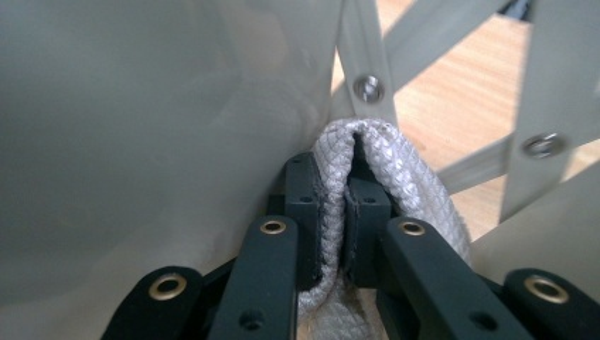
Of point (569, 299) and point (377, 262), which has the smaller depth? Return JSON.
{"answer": "point (569, 299)"}
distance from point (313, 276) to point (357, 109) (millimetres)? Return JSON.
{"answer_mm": 48}
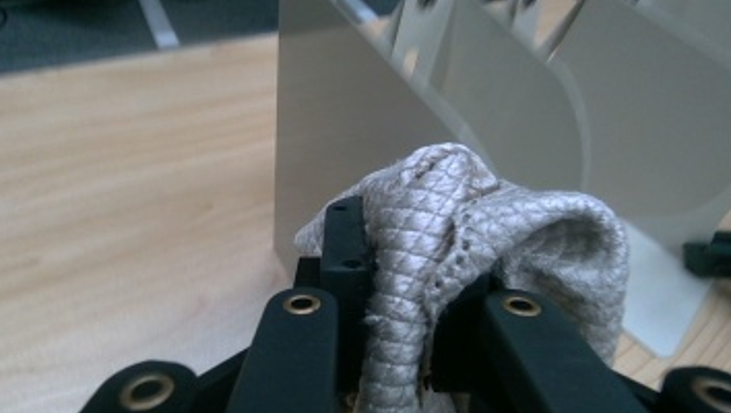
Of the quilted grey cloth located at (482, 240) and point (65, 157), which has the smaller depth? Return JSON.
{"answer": "quilted grey cloth located at (482, 240)"}
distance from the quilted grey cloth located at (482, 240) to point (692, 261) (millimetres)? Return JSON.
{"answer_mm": 301}
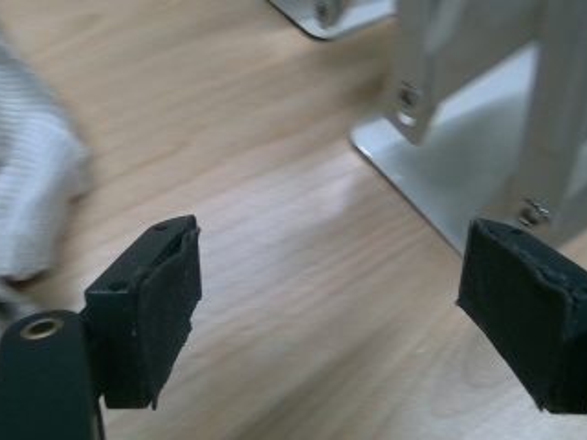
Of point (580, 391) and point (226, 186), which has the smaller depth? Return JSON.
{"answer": "point (580, 391)"}
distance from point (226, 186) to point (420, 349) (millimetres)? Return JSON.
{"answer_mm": 89}
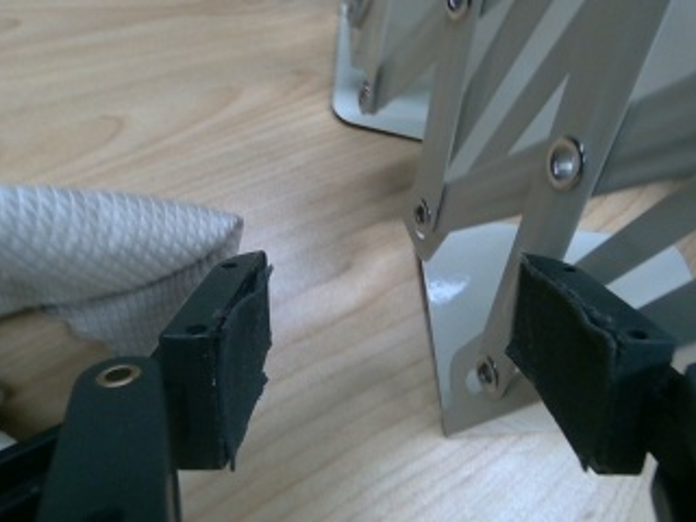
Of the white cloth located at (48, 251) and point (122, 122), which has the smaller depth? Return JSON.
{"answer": "white cloth located at (48, 251)"}
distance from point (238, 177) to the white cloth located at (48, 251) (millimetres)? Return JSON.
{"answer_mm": 91}
